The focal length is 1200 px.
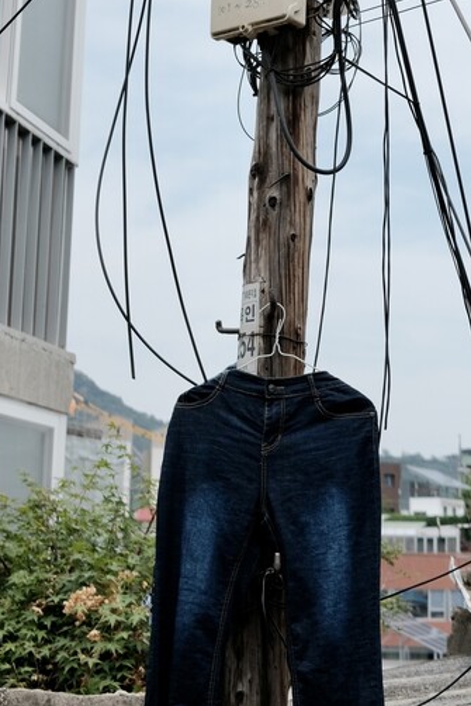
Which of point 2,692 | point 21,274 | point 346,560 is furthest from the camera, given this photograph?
point 21,274

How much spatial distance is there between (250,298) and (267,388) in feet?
1.19

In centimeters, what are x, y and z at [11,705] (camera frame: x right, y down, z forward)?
(-91, 143, 501)

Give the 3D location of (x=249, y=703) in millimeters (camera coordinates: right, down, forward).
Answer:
(50, 1187, 4125)

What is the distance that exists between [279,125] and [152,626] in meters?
1.82

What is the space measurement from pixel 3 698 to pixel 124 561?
1020mm

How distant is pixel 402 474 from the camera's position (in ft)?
239

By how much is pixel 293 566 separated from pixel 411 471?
3011 inches

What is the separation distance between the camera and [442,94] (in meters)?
4.68

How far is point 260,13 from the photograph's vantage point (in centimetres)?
425

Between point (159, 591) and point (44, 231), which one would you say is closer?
point (159, 591)

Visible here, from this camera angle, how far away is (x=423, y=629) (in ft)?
87.6

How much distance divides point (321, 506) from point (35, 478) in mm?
5349

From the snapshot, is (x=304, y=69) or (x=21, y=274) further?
(x=21, y=274)

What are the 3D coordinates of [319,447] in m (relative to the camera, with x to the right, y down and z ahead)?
(0.28, 0.32, 4.02)

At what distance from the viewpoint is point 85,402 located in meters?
14.2

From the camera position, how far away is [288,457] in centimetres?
402

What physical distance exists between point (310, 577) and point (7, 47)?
5944 millimetres

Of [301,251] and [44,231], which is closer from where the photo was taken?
[301,251]

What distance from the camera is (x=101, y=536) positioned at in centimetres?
602

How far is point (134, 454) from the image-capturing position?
21.2 ft

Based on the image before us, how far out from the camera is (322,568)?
398 cm

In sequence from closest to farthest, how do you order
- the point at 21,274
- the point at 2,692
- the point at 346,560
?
the point at 346,560, the point at 2,692, the point at 21,274
